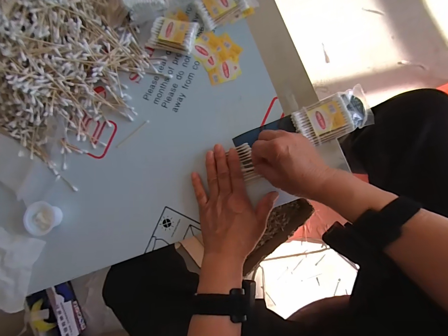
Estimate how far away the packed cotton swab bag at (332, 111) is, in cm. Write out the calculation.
Edges: (296, 131), (367, 101)
True span ≈ 11.6 cm
Apparent span = √((367 − 296)² + (131 − 101)²) = 77 px
Focal length ≈ 240 px
Depth = focal length × true span / apparent span = 240 × 11.6 / 77 = 36.2 cm
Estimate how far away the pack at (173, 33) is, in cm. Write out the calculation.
Edges: (151, 29), (195, 39)
True span ≈ 7.6 cm
Apparent span = √((195 − 151)² + (39 − 29)²) = 45 px
Depth = focal length × true span / apparent span = 240 × 7.6 / 45 = 40.5 cm
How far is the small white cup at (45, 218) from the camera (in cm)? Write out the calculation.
Edges: (23, 218), (62, 218)
True span ≈ 6.6 cm
Apparent span = 62 − 23 = 39 px
Depth = focal length × true span / apparent span = 240 × 6.6 / 39 = 40.6 cm
